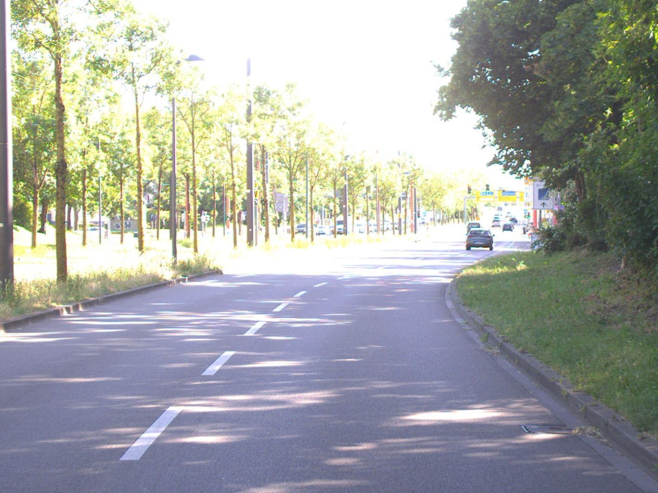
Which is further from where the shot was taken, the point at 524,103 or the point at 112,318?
the point at 524,103

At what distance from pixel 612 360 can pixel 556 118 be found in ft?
84.9

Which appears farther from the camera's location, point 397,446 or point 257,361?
point 257,361

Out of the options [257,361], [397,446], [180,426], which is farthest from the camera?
[257,361]

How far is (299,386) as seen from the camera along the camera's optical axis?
604 inches

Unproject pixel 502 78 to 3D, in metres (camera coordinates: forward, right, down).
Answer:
(42.39, 4.59, -4.43)

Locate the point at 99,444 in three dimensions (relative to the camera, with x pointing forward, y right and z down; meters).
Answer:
(11.12, -1.59, 1.37)

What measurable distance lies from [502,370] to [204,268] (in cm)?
2759

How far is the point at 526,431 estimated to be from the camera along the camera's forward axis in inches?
477

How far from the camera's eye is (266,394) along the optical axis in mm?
14550

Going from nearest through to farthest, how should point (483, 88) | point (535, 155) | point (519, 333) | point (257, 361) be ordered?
point (257, 361) → point (519, 333) → point (535, 155) → point (483, 88)

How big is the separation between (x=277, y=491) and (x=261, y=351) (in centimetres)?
1025

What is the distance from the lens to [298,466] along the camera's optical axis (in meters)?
10.2

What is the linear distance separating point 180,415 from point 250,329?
10523mm

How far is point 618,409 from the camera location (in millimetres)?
12469

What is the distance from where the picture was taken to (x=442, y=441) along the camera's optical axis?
11533 millimetres

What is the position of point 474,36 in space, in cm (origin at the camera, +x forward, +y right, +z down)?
(4078, 370, -531)

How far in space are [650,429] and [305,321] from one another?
1484 cm

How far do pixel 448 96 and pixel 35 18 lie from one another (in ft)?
79.9

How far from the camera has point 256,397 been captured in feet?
46.7

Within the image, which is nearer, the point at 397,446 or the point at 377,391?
the point at 397,446

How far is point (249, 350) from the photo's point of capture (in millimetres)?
19403

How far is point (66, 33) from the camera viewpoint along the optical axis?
33375mm
